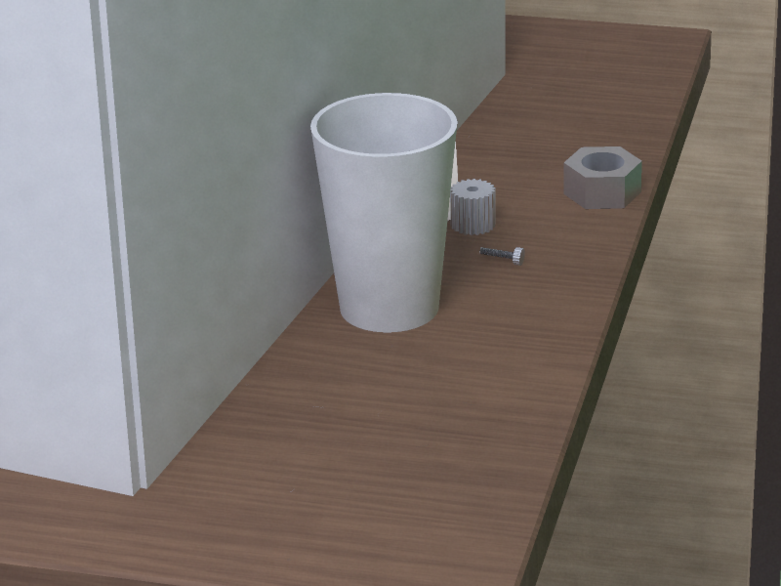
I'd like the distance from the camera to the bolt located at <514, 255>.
Approximately 1.43 meters.
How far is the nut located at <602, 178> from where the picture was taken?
1.48 meters, roughly.
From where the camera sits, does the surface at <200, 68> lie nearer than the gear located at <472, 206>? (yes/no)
Yes.
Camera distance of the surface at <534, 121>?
Around 1.60 meters.
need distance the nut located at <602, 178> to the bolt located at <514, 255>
Close to 0.09 meters.
